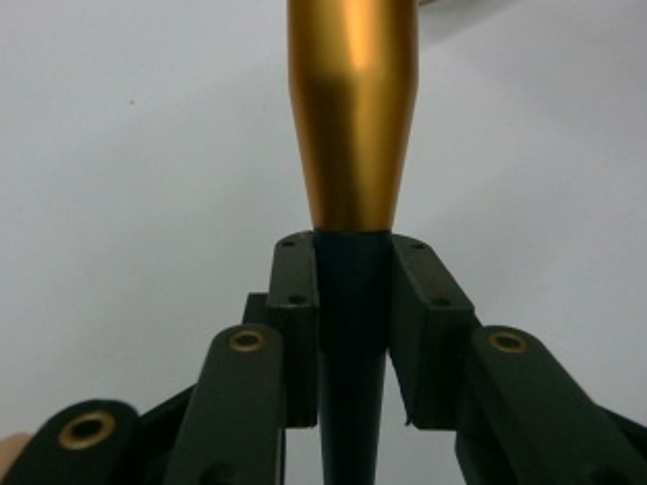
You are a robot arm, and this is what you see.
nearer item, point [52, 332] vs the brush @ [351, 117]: the brush @ [351, 117]
